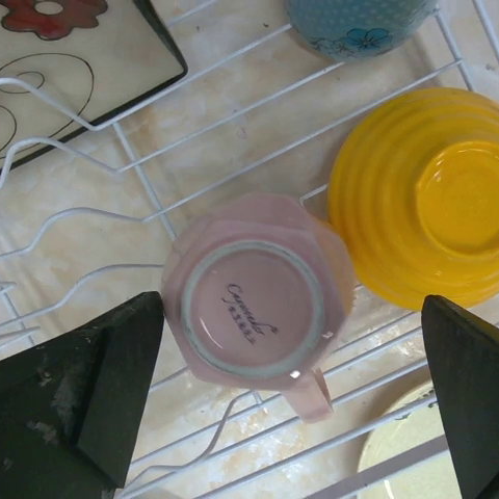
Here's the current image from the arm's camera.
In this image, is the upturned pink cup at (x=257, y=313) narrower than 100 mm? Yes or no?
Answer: yes
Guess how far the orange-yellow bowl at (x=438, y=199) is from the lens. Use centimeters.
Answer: That's 20.9 cm.
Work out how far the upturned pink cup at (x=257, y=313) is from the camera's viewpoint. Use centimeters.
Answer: Approximately 14.4 cm.
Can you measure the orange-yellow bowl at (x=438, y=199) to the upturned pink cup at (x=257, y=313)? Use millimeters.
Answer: 112 mm or so.
